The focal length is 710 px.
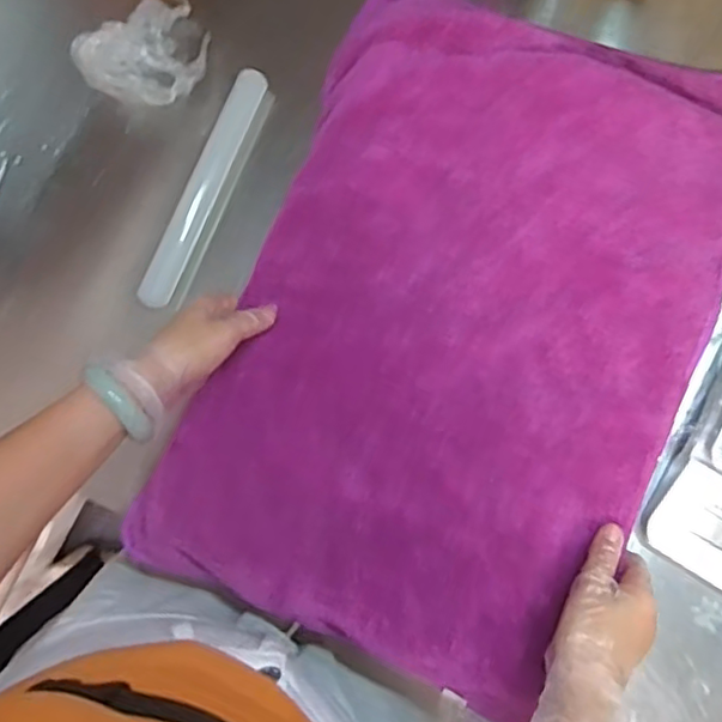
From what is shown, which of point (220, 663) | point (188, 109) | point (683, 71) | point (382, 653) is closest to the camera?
point (220, 663)

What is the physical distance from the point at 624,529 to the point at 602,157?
296 millimetres

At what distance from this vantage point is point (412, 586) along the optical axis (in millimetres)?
542

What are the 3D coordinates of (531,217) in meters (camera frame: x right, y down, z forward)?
(0.139, -0.118, 0.566)

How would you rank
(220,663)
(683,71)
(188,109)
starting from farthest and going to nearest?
(188,109)
(683,71)
(220,663)

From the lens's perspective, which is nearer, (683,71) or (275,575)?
(275,575)

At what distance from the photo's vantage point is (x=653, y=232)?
0.559m

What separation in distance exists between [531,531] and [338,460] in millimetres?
155

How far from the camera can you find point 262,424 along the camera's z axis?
56.3cm

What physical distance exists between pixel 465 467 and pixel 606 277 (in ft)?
0.622

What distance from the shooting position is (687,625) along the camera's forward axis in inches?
21.96

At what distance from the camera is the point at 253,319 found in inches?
21.58

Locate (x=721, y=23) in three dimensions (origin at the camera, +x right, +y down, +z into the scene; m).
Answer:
(0.362, -0.339, 0.665)

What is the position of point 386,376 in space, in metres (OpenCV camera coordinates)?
(0.020, 0.012, 0.563)

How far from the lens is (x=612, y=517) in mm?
534

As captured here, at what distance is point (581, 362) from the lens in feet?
1.825

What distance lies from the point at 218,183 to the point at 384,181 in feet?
0.493

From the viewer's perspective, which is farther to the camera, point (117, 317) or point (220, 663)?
point (117, 317)

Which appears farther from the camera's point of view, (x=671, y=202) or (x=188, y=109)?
(x=188, y=109)

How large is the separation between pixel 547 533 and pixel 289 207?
328mm

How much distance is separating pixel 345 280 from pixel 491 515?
21.5cm

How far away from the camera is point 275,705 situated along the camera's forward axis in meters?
0.459

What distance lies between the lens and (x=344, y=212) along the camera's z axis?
575 millimetres
